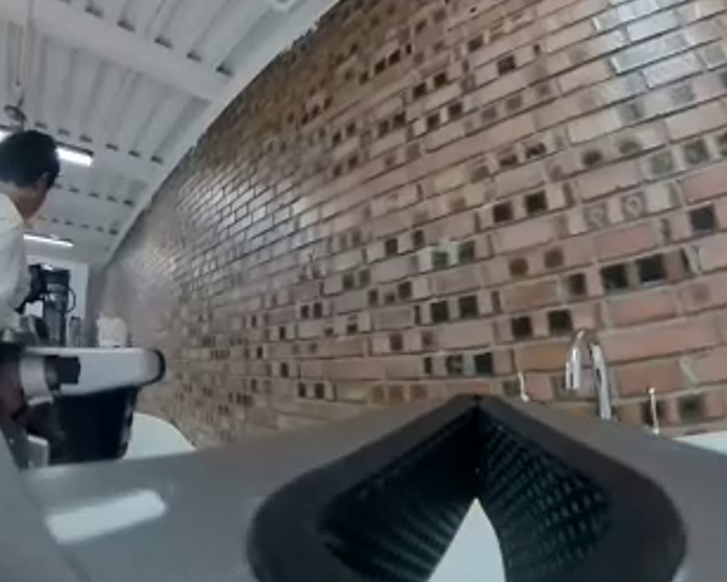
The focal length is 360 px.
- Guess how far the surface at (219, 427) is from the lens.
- Looks like 1762 mm.
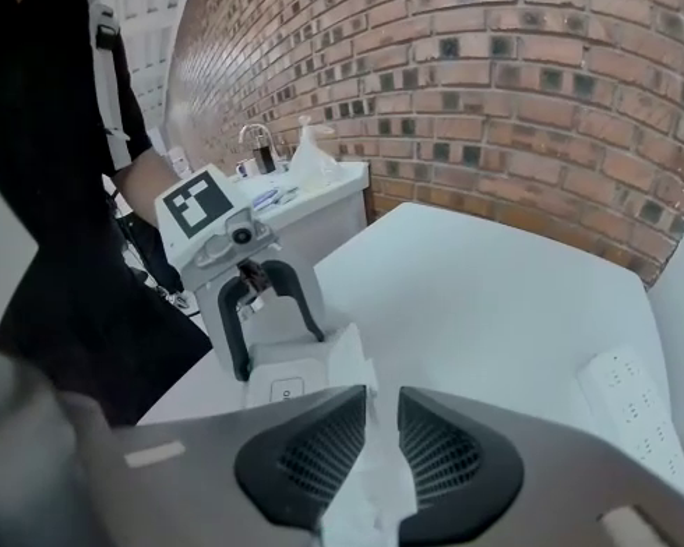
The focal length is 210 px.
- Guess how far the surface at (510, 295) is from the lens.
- Looks like 249 mm.
